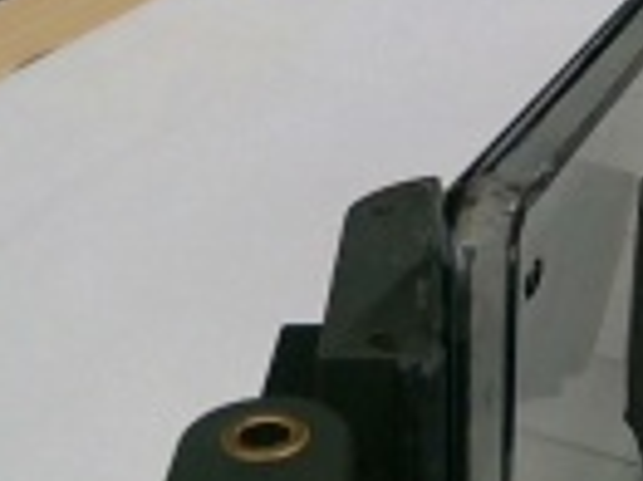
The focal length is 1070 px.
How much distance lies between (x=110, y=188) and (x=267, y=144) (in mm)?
58

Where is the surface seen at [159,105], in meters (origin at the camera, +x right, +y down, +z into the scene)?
(-0.061, -0.052, 0.420)

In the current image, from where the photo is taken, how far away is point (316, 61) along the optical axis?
1.461ft

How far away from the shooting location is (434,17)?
47.6 cm

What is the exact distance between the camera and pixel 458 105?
412 mm

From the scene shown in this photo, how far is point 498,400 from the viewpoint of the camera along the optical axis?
0.278 ft

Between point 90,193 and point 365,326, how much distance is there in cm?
30.5

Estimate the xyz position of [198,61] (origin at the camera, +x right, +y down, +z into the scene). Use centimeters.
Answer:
(-4.9, -7.5, 44.8)

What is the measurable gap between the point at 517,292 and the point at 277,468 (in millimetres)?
26

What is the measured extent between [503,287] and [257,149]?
0.31 meters

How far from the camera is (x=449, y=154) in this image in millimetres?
385

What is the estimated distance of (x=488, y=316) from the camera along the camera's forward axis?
83mm

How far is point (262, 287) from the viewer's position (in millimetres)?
330

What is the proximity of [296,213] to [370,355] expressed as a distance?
28.3 cm

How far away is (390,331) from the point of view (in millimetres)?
81

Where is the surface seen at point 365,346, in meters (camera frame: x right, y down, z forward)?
(0.003, 0.008, 0.079)

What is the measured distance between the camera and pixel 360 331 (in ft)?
0.26

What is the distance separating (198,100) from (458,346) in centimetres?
35.2
